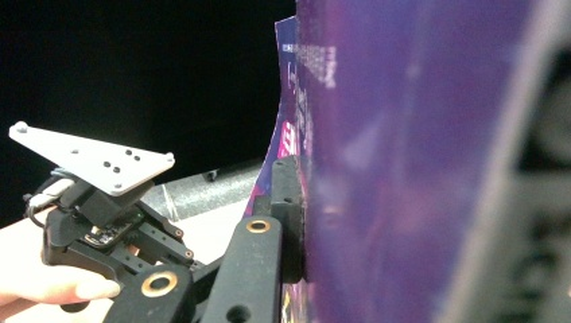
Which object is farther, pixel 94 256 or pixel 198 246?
pixel 198 246

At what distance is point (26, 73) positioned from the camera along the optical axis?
0.90 m

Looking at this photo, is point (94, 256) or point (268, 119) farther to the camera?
point (268, 119)

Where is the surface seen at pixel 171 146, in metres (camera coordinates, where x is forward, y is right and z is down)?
(1.307, -0.506, -0.068)

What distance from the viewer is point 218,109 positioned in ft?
4.40

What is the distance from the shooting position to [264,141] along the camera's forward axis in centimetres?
159.5

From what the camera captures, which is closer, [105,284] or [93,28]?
[105,284]

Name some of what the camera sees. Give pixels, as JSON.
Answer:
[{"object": "purple magazine", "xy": [416, 162]}]

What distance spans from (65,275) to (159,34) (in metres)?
1.07

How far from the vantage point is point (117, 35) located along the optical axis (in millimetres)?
983

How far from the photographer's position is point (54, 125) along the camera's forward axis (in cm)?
101.7

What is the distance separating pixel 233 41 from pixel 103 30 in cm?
47.1

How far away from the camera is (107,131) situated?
1.12 m

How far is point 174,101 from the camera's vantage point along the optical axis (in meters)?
1.21

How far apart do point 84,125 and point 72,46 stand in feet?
0.92

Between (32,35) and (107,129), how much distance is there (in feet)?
1.19

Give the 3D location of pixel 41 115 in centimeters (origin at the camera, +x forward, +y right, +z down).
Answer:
(98.0, -82.3, -15.6)

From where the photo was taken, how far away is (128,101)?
3.631 feet
